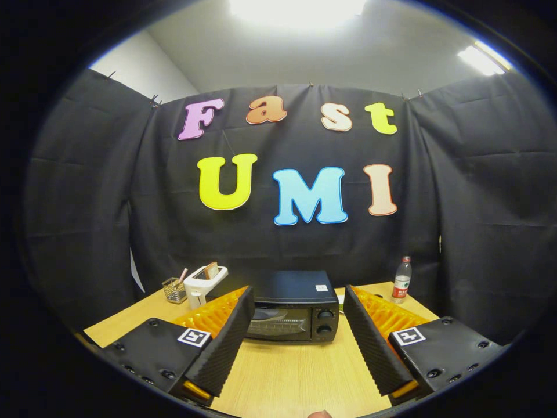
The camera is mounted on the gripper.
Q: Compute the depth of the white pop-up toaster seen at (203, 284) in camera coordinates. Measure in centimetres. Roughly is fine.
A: 50 cm
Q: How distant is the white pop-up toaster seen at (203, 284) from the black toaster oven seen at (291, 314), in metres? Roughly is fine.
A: 0.29 m
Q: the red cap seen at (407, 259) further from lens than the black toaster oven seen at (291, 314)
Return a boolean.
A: true
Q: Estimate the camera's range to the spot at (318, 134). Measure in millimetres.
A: 878 mm
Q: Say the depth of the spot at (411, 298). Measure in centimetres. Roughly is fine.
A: 53 cm
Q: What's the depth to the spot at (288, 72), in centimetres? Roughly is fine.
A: 129 cm
